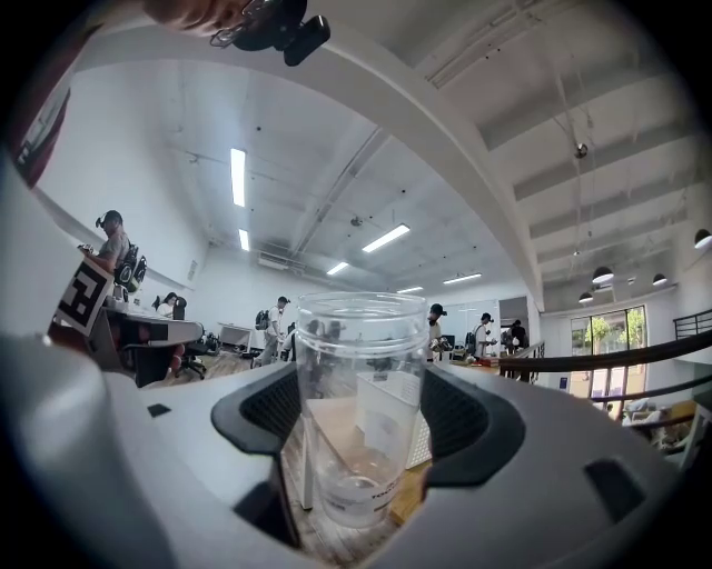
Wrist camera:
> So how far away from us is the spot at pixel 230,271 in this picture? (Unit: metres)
4.63 meters
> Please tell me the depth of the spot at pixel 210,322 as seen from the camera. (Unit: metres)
4.03 meters
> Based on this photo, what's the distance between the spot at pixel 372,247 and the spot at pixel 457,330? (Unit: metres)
4.34 meters
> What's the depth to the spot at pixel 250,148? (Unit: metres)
1.86 meters
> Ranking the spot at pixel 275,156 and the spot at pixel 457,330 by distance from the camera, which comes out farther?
the spot at pixel 457,330
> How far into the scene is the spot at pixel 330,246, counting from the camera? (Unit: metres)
5.14 meters
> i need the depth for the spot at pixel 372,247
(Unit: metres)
3.30 meters
